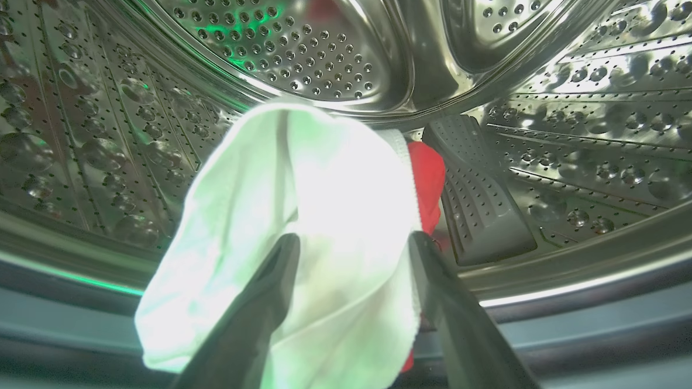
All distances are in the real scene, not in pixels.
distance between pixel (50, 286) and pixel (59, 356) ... 2.7 centimetres
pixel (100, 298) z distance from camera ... 11.2 centimetres
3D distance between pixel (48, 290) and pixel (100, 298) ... 1.7 centimetres
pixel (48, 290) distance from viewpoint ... 10.3 centimetres
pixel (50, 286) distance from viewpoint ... 10.4 centimetres
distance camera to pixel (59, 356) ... 9.2 centimetres
